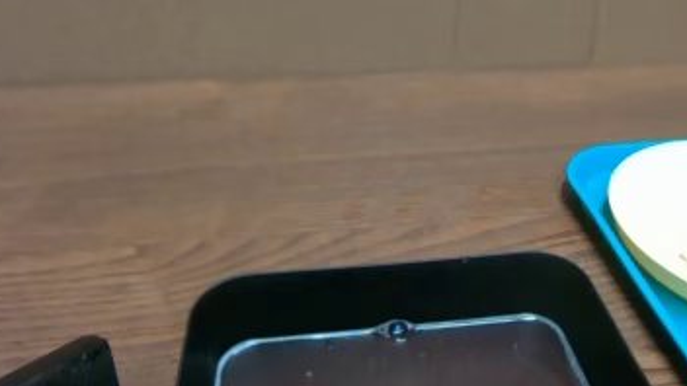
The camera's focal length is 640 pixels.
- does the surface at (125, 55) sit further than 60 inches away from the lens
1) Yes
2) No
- 2
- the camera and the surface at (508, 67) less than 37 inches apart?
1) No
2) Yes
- 2
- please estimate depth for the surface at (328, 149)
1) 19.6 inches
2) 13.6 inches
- 1
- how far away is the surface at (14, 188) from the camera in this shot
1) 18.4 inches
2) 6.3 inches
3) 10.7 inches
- 1
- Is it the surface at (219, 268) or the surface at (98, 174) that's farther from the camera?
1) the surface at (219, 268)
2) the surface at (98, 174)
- 2
